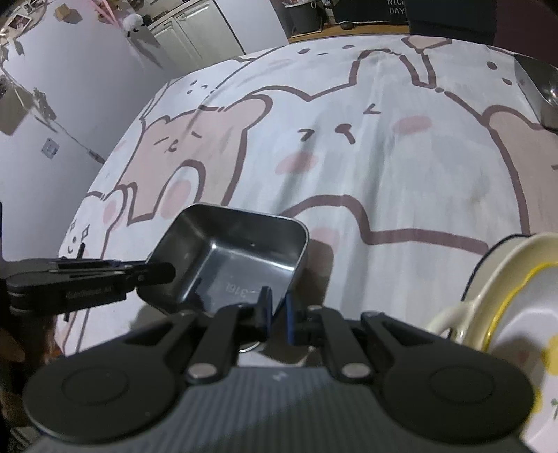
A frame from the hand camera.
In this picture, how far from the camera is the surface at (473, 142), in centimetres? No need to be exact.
approximately 20cm
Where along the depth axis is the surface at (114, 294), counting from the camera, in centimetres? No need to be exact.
approximately 14cm
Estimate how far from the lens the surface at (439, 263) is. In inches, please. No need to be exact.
approximately 7in
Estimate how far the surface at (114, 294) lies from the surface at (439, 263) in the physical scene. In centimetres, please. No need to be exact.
approximately 23cm
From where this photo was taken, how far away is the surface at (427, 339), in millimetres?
approximately 65mm
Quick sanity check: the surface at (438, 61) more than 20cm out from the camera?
yes
